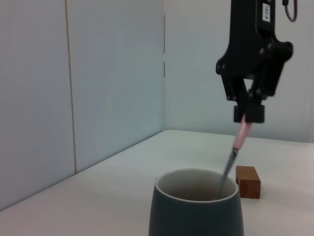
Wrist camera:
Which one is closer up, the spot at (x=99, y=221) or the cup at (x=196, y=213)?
cup at (x=196, y=213)

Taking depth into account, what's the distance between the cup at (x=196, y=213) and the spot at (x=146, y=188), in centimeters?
25.2

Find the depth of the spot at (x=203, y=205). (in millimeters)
239

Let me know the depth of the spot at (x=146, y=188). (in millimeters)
484

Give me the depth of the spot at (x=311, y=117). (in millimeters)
742

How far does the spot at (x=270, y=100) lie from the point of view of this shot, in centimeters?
77.2

